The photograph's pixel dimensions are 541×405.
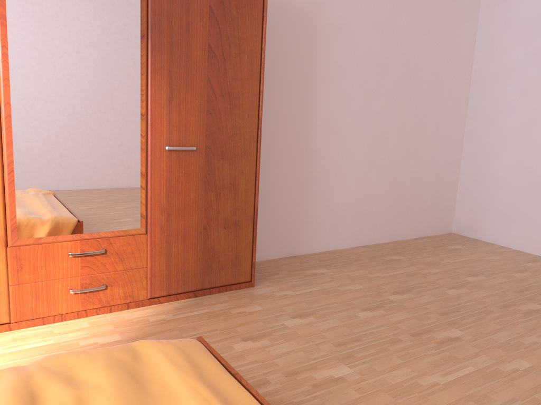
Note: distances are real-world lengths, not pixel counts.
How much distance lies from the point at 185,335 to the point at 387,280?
1.60 metres

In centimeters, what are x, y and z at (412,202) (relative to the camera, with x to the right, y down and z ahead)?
(136, 0, 449)

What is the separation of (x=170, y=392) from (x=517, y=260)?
11.7 feet

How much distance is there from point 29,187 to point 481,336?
243 cm

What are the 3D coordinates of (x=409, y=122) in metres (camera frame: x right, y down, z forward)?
(1.26, -0.73, 4.26)

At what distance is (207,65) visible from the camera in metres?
2.61

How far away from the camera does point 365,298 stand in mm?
2961

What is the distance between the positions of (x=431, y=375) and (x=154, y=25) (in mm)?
2171

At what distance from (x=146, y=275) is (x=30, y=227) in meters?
0.67

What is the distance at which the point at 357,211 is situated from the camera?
4.10 meters

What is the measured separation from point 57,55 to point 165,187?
2.77 feet

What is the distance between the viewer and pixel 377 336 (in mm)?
2452

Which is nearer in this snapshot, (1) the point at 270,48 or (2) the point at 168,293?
(2) the point at 168,293

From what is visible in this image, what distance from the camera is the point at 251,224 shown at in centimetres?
297

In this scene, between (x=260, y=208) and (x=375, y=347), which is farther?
(x=260, y=208)

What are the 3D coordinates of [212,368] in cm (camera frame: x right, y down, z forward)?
(-18, 52, 148)

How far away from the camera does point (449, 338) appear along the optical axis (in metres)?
2.47

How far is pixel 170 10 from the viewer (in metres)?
2.45

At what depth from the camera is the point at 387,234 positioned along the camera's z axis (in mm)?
4372

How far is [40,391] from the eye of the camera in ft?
4.15

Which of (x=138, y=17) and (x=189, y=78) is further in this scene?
(x=189, y=78)

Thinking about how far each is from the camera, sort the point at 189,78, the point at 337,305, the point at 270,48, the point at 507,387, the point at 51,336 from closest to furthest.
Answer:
1. the point at 507,387
2. the point at 51,336
3. the point at 189,78
4. the point at 337,305
5. the point at 270,48

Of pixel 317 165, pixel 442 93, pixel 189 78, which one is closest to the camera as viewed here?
pixel 189 78
